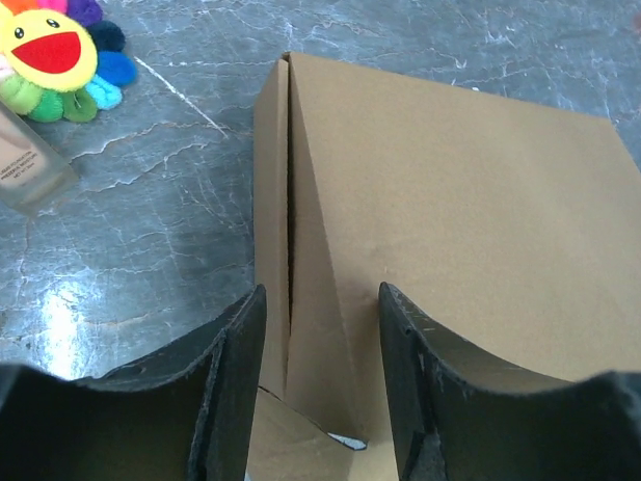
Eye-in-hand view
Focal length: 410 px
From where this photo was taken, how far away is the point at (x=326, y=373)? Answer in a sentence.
The depth is 14.6 centimetres.
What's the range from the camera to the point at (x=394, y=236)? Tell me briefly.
17.0 centimetres from the camera.
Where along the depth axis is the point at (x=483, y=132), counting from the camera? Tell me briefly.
22.6 centimetres, roughly.
